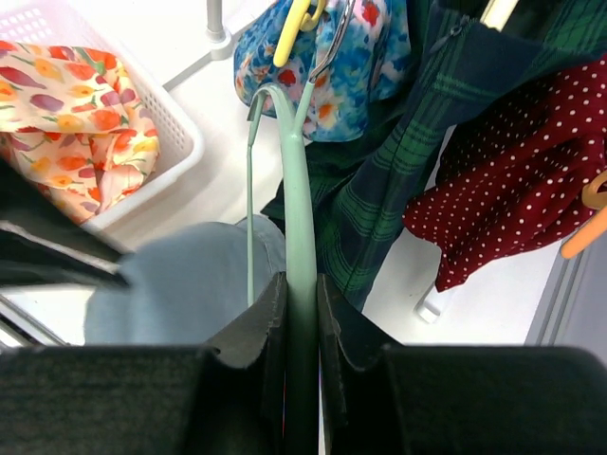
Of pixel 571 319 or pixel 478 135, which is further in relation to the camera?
pixel 571 319

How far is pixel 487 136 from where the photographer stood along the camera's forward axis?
314mm

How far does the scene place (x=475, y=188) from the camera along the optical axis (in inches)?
12.64

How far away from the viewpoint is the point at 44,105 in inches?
14.41

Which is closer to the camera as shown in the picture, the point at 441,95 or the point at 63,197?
the point at 441,95

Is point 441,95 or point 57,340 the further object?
point 57,340

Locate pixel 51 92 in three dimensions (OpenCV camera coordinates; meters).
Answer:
(-0.264, -0.144, 0.379)

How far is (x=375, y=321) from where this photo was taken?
51.6cm

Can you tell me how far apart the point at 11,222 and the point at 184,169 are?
287 mm

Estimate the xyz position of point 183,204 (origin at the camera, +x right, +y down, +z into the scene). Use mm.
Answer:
(-178, -39, 534)

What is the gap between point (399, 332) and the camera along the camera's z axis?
0.515m

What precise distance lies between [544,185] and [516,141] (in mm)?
41

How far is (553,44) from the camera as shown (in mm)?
241

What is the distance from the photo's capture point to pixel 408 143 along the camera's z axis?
0.238 meters

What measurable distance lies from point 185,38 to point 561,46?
1.947 ft

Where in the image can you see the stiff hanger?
(300, 209)

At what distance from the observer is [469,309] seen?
54.2 centimetres

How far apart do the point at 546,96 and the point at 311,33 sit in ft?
0.613
